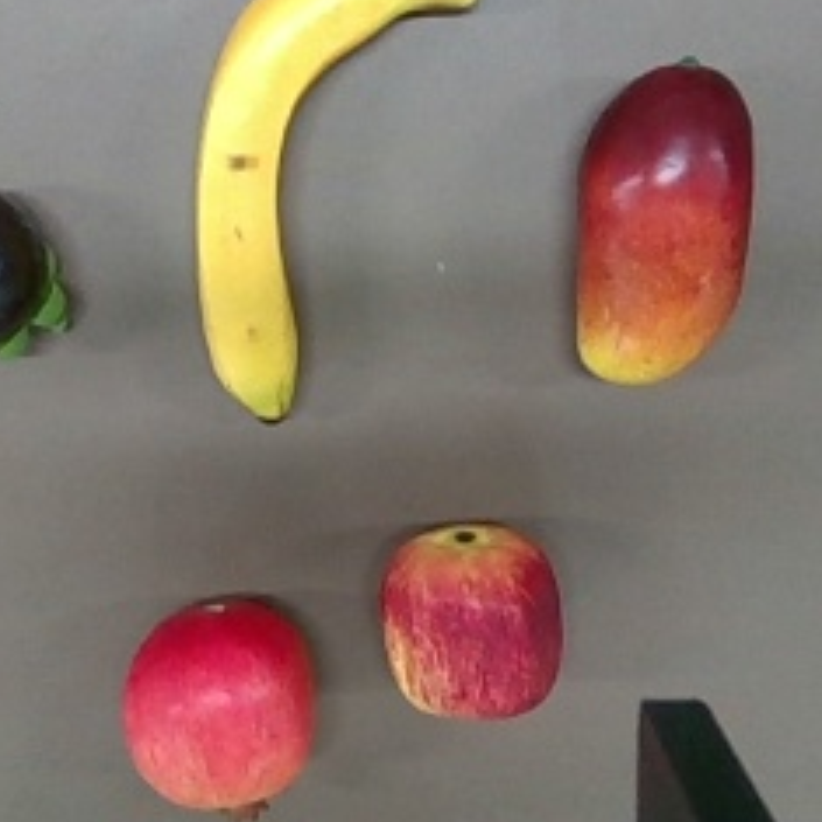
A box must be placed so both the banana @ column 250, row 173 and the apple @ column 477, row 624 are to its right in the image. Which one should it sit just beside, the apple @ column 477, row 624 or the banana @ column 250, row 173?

the banana

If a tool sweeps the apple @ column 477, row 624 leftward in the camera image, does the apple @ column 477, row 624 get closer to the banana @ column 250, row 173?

yes

